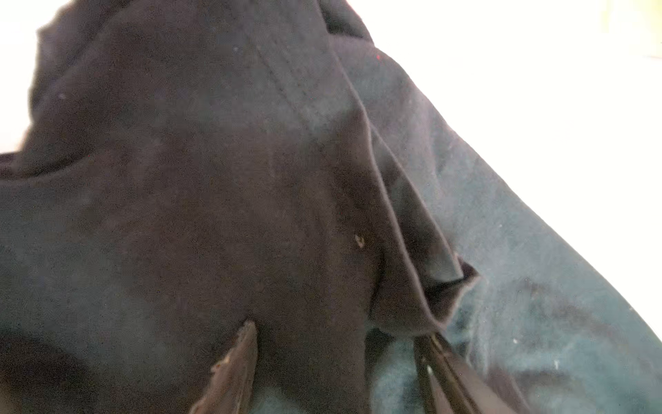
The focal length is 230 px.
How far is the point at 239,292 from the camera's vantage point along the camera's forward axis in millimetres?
96

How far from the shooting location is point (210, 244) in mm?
95

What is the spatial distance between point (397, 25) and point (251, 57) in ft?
0.31

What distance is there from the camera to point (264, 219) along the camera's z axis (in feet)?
0.33

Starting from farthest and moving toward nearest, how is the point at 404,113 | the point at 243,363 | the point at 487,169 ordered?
the point at 487,169 → the point at 404,113 → the point at 243,363

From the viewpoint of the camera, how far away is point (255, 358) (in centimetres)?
9.0

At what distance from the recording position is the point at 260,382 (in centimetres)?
9.4

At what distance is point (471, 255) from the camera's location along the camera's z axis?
0.12 meters

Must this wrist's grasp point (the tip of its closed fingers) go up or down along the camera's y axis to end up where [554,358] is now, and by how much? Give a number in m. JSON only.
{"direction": "down", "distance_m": 0.031}

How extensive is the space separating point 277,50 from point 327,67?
0.81 inches

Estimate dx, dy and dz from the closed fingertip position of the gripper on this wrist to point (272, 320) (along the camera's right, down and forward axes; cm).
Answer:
(-2.4, -0.6, 0.2)

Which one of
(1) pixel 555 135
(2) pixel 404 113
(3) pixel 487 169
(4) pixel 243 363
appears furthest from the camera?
(1) pixel 555 135

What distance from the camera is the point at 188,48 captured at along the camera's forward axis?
0.289 ft

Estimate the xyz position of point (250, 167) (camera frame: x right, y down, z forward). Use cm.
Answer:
(-3.4, -1.4, 9.6)

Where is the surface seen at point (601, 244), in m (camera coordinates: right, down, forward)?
(0.195, 0.028, 0.168)

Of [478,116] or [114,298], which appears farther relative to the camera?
[478,116]

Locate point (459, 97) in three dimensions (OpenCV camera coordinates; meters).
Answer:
(0.079, -0.062, 0.144)

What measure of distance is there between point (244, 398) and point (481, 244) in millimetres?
128

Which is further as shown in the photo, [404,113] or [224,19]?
[404,113]

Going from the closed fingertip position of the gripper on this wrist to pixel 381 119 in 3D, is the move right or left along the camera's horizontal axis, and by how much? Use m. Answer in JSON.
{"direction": "right", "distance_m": 0.024}

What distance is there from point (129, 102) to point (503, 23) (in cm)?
22.7

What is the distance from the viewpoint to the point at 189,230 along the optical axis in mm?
94

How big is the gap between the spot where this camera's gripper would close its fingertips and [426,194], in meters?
0.08

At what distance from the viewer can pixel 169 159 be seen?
91 mm

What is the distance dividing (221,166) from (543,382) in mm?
197

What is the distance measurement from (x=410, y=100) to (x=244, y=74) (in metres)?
0.08

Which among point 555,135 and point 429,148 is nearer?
point 429,148
